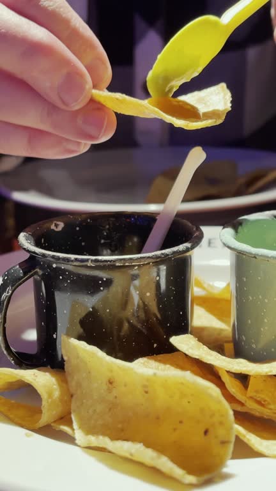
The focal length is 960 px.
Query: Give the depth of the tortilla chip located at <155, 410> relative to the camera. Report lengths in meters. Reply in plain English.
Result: Looking through the camera, the tortilla chip located at <155, 410> is about 0.302 m away.
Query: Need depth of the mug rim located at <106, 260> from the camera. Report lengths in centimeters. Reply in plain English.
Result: The depth of the mug rim located at <106, 260> is 32.2 cm.
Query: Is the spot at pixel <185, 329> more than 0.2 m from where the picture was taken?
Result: Yes.
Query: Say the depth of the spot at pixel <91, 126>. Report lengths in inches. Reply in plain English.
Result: From where the picture was taken, the spot at pixel <91, 126> is about 13.2 in away.
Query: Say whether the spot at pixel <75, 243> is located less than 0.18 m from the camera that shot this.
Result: No.
